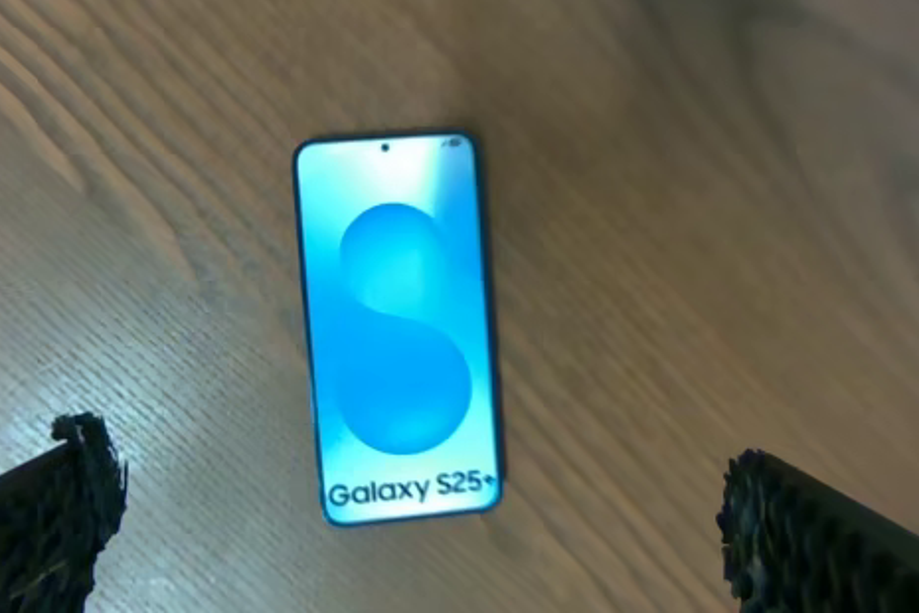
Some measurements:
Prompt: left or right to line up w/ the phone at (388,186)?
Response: left

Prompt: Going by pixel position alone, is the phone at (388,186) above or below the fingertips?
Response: above

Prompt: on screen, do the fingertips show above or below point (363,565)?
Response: above

